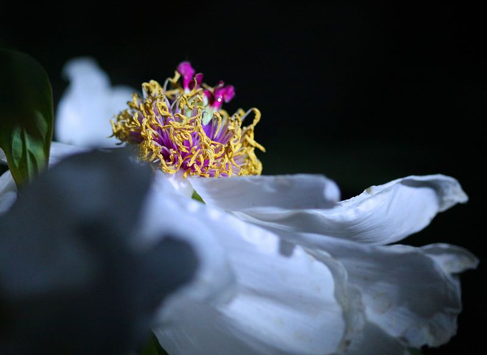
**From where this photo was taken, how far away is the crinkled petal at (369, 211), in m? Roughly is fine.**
Depth: 0.20 metres.

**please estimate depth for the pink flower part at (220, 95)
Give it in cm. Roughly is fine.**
It's 24 centimetres away.

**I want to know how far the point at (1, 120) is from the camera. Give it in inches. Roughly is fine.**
7 inches.

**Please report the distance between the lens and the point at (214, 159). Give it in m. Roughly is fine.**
It's about 0.23 metres away.

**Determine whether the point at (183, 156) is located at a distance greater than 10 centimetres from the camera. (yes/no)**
yes

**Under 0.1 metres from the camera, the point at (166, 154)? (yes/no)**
no

